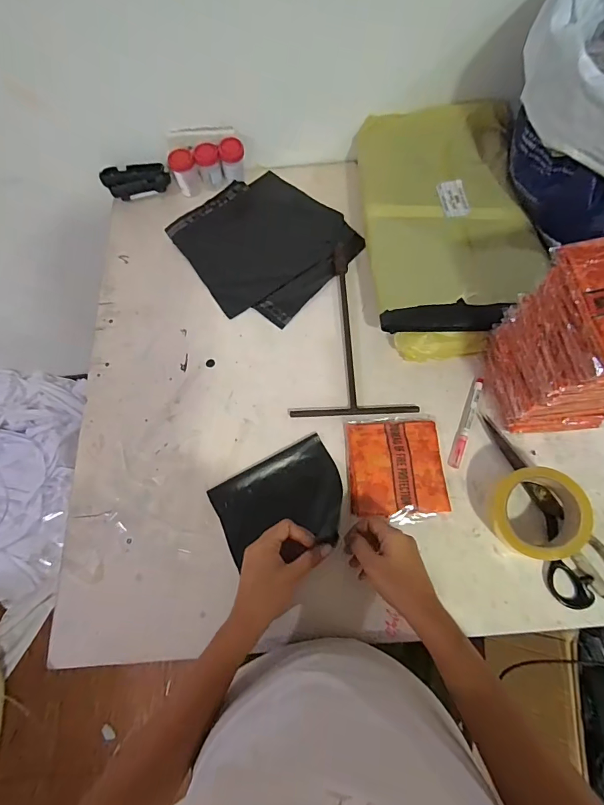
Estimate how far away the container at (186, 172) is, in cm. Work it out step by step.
Edges: (177, 148), (192, 197)
Physical size ≈ 9.1 cm
Size in the image = √((192 - 177)² + (197 - 148)²) = 51 px
Focal length ≈ 400 px
Distance from the camera = focal length × physical size / size in the image = 400 × 9.1 / 51 = 71.4 cm
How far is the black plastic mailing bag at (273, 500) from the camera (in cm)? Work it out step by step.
Edges: (222, 529), (341, 481)
Physical size ≈ 16.0 cm
Size in the image = √((341 - 222)² + (529 - 481)²) = 128 px
Distance from the camera = focal length × physical size / size in the image = 400 × 16.0 / 128 = 50.0 cm
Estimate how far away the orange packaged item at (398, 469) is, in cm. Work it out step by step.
Edges: (346, 469), (443, 469)
Physical size ≈ 12.9 cm
Size in the image = 443 - 346 = 97 px
Distance from the camera = focal length × physical size / size in the image = 400 × 12.9 / 97 = 53.2 cm
